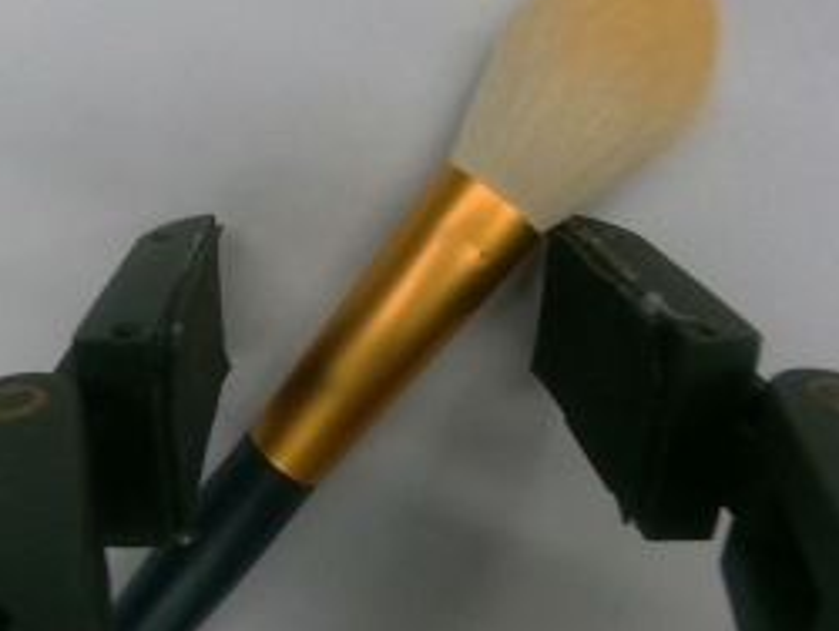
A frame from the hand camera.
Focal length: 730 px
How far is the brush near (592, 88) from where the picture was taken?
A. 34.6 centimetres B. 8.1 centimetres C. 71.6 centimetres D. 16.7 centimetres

B

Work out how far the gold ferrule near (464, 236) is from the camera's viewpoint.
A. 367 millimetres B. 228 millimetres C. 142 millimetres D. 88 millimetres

D

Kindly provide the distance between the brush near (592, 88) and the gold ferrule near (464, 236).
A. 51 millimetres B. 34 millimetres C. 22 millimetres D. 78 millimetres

C

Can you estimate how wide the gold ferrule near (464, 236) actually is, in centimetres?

1.2 centimetres.

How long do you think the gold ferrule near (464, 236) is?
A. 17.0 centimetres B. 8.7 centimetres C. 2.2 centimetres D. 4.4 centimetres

D

